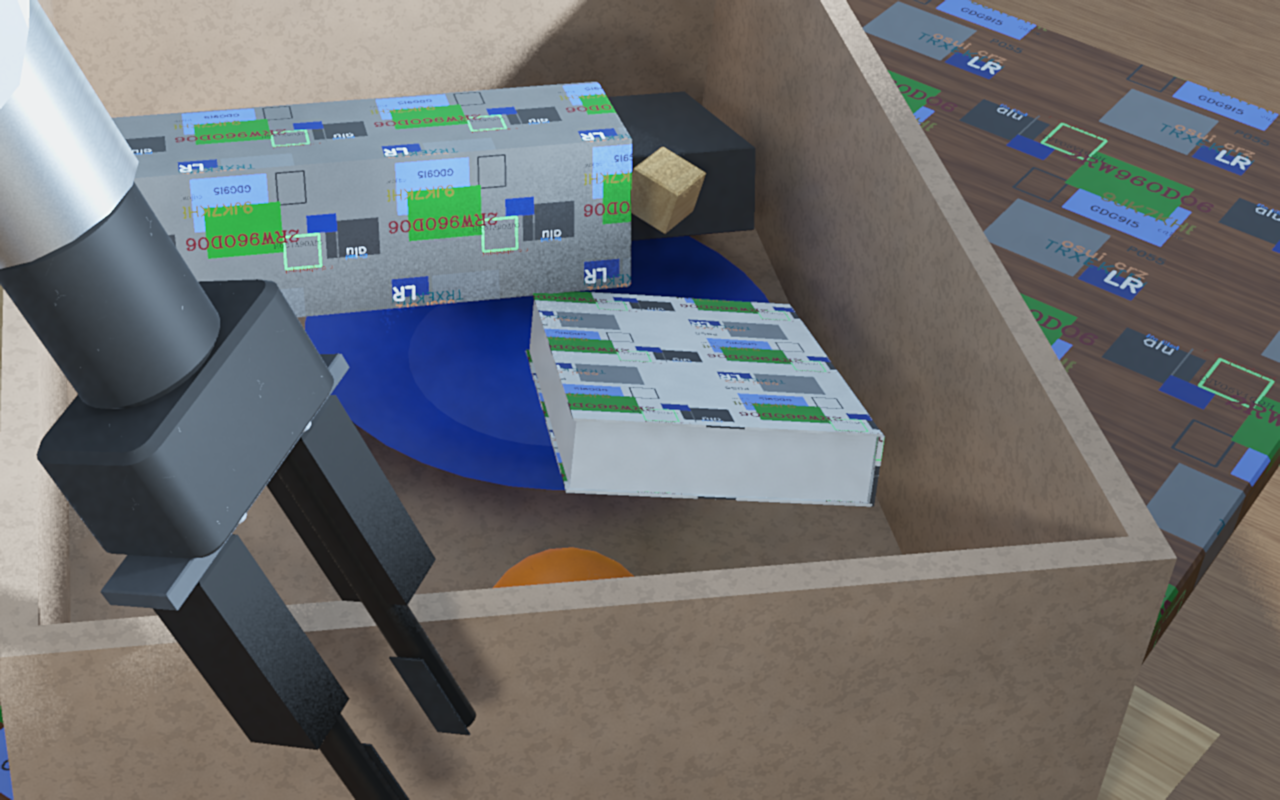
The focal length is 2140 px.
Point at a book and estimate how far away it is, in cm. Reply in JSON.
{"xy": [697, 401], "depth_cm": 81.9}
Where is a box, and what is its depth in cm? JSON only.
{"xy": [397, 195], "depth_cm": 90.3}
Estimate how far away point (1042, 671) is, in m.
0.777
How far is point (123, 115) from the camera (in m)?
1.218
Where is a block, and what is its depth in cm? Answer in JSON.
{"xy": [664, 189], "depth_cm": 104.5}
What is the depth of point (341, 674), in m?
0.702
